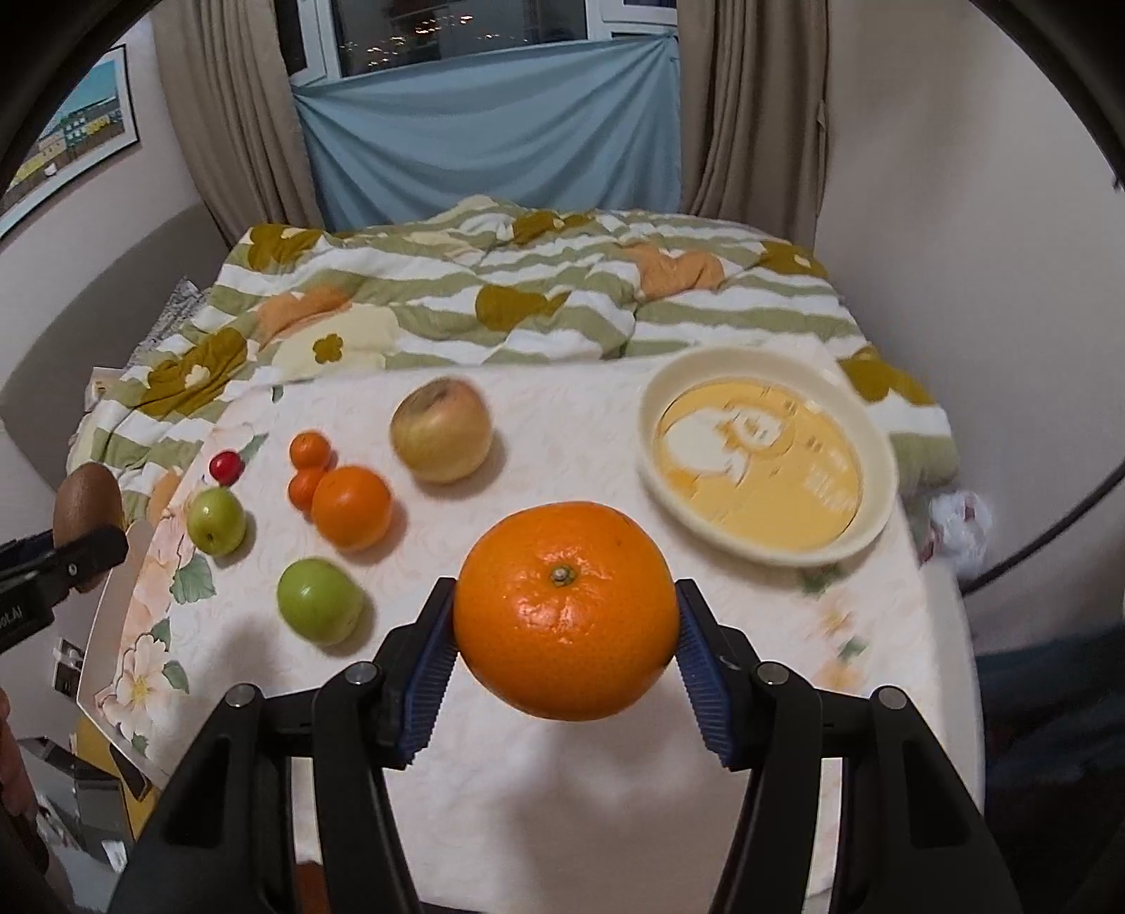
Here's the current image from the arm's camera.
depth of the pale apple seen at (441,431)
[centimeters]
25.9 cm
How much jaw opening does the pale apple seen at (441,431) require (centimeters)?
6.6 cm
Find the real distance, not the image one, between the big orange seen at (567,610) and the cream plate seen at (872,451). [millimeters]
294 mm
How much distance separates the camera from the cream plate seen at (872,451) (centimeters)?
26.5 cm
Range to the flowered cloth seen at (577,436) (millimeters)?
321 mm
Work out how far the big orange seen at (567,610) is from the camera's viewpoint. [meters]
0.091 m
